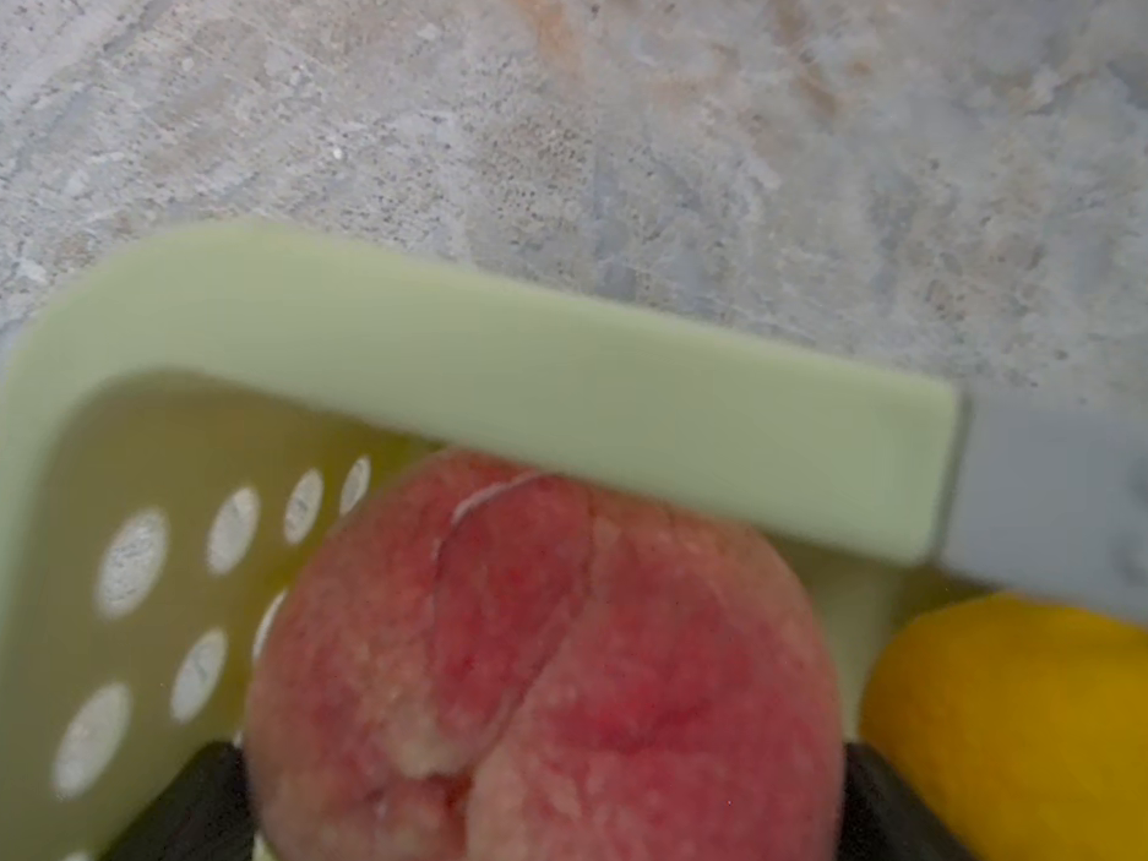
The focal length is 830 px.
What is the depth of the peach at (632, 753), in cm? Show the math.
Real size ≈ 5.9 cm
Edges: (245, 753), (841, 753)
Size in the image = 841 − 245 = 596 px
Distance from the camera = focal length × real size ÷ size in the image = 830 × 5.9 ÷ 596 = 8.2 cm
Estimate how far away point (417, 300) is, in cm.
5.8
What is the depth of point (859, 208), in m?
0.133
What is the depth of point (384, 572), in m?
0.085
